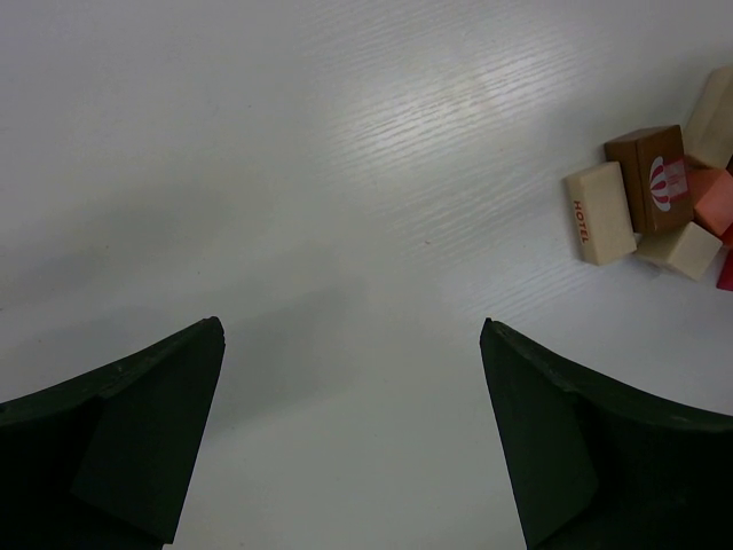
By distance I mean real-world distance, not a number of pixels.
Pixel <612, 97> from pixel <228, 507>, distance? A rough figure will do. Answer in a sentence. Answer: The segment joining pixel <612, 97> and pixel <228, 507> has a length of 356 millimeters.
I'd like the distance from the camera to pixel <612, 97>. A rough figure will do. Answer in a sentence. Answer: The camera's distance to pixel <612, 97> comes out to 276 millimeters.
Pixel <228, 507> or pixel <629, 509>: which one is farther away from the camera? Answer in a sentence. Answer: In terms of distance to the camera, between pixel <228, 507> and pixel <629, 509> the larger belongs to pixel <228, 507>.
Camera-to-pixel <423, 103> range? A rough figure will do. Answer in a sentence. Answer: Looking through the camera, pixel <423, 103> is about 257 millimeters away.
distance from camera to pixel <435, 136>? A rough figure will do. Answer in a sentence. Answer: The z-distance from the camera to pixel <435, 136> is 262 millimeters.
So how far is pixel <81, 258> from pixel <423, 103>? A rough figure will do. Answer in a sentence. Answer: A string stretched from pixel <81, 258> to pixel <423, 103> would measure 208 millimeters.
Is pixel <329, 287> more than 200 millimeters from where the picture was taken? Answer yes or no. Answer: Yes.
